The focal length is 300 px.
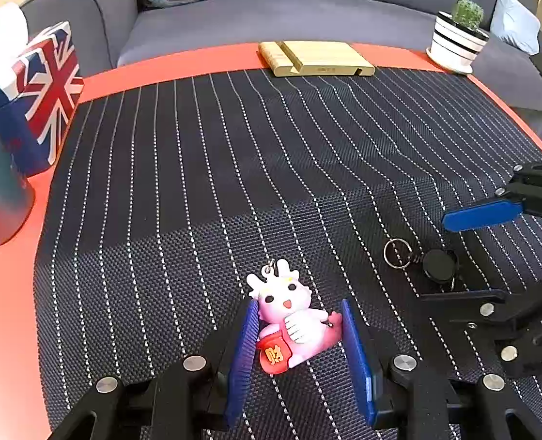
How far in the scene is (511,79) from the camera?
68.9cm

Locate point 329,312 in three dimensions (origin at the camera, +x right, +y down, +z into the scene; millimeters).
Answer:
(32, 51, 157)

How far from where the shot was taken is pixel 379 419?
60 millimetres

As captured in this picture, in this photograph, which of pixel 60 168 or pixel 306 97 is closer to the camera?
pixel 60 168

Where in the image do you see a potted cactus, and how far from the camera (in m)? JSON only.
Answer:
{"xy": [459, 39], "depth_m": 0.333}

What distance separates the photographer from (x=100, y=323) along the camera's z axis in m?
0.14

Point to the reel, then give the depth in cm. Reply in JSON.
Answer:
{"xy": [440, 265], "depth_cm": 16.7}

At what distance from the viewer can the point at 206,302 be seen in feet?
0.52

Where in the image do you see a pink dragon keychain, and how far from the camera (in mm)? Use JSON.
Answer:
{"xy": [292, 318], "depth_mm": 111}

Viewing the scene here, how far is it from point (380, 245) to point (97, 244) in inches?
7.27

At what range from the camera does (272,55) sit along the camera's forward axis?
30.9 centimetres

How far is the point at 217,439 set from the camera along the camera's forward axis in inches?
4.52

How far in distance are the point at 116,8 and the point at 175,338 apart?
24.93 inches

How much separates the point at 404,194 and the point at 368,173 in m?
0.03

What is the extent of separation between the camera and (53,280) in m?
0.15

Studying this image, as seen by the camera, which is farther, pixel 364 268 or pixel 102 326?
pixel 364 268

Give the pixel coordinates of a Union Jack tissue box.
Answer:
(40, 100)

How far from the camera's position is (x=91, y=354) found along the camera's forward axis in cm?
13.4

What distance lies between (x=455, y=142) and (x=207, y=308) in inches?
11.22

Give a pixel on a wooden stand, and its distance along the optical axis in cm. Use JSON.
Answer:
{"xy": [316, 59], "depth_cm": 31.0}

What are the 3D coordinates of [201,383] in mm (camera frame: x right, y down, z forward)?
(-20, 45, 72)

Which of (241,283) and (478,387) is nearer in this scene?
(478,387)

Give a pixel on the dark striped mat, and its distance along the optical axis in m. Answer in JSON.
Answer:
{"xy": [248, 158], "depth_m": 0.225}
